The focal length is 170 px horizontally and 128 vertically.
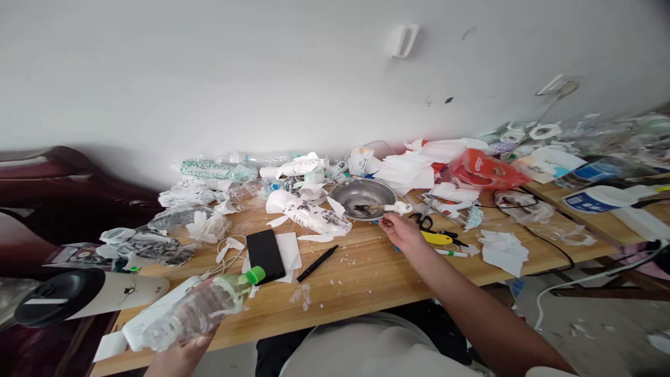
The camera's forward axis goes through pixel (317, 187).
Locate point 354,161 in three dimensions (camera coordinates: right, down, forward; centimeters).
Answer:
(13.0, -12.2, 58.2)

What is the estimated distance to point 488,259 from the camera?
40.6 centimetres

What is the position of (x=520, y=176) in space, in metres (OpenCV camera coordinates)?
(0.653, -0.049, 0.534)

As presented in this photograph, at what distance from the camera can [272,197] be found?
0.423m

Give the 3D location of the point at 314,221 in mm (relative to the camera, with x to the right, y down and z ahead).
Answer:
(-6, 87, 333)

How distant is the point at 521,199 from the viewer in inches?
19.19

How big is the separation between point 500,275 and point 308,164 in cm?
59.5

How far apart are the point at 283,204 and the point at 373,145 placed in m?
0.467

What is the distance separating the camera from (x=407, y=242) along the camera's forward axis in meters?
0.352

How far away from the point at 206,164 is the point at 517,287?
1759 millimetres

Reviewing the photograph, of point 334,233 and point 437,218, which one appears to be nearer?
point 334,233

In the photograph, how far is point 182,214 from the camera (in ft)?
1.538

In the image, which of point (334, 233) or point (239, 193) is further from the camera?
point (239, 193)

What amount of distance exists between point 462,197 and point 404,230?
31.0cm

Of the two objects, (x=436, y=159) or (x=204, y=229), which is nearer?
(x=204, y=229)

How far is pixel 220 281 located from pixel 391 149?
28.83 inches

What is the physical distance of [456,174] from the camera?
0.529m

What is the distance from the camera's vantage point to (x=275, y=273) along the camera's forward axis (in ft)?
1.613

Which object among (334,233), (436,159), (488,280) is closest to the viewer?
(334,233)

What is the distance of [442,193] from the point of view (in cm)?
52.1

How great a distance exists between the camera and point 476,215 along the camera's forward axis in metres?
0.489

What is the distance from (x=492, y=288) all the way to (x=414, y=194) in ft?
2.455

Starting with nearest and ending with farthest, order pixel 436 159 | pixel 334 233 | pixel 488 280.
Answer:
pixel 334 233
pixel 488 280
pixel 436 159
